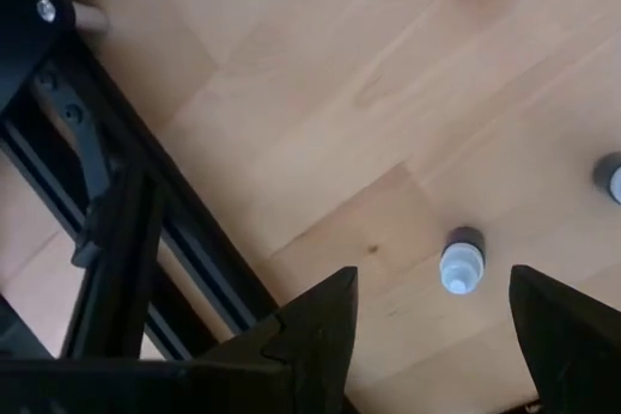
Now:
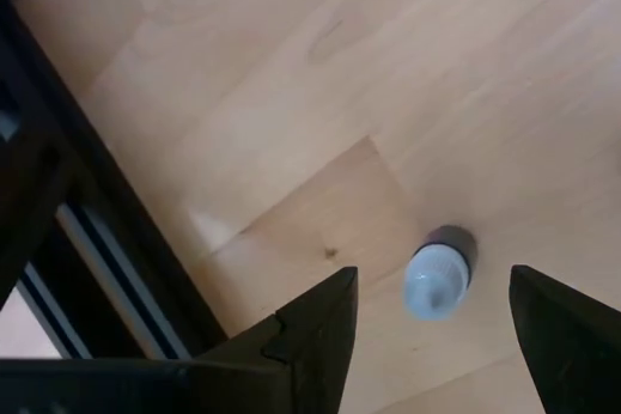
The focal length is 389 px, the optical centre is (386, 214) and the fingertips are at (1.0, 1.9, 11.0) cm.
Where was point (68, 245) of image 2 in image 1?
[167, 257]
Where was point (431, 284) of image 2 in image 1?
[459, 272]
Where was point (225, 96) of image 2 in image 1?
[286, 133]
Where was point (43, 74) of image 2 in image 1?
[131, 118]
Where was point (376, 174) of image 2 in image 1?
[408, 189]
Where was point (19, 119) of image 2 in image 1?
[126, 159]
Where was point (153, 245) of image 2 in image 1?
[226, 250]
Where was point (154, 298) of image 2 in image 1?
[233, 290]
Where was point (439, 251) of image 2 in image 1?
[463, 248]
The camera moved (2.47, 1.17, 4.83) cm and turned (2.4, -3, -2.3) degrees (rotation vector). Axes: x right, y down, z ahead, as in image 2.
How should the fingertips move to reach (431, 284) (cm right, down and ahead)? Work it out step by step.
Same point in image 1: (459, 272)
Lens distortion: small
With the camera's turn undone = (459, 272) rotated by (-2.4, 3, 2.3) degrees = (478, 293)
Shift in x = 478 - 431 = 47 px
Pixels from centre = 478 - 386 = 92 px
Depth = (focal length · move right - pixels from centre · move ahead) / shift = (389 · 2.47 - 92 · 4.83) / 47 = (960.83 - 444.36) / 47 = 516.47 / 47 = 11.0 cm
Right of the camera = (x - centre x) · depth / focal length = (431 - 386) · 11.0 / 389 = 1.3 cm
Down from the camera = (y - centre y) · depth / focal length = (284 - 214) · 11.0 / 389 = 2.0 cm
From the fingertips = (right, down, depth) - fingertips = (1.3, 2.0, 11.0) - (1.0, 1.9, 11.0) = (0.3, 0.1, 0.0) cm
Is that point where the fingertips would close? yes
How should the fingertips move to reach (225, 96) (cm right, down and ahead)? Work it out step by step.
Same point in image 1: (286, 133)
Lens distortion: small
With the camera's turn undone = (286, 133) rotated by (-2.4, 3, 2.3) degrees = (311, 147)
Shift in x = 311 - 225 = 86 px
Pixels from centre = 311 - 386 = -75 px
Depth = (focal length · move right - pixels from centre · move ahead) / shift = (389 · 2.47 - (-75) · 4.83) / 86 = (960.83 - (-362.25)) / 86 = 1323.08 / 86 = 15.4 cm
Right of the camera = (x - centre x) · depth / focal length = (225 - 386) · 15.4 / 389 = -6.4 cm
Down from the camera = (y - centre y) · depth / focal length = (96 - 214) · 15.4 / 389 = -4.7 cm
From the fingertips = (right, down, depth) - fingertips = (-6.4, -4.7, 15.4) - (1.0, 1.9, 11.0) = (-7.4, -6.6, 4.4) cm
Is that point where the fingertips would close? no
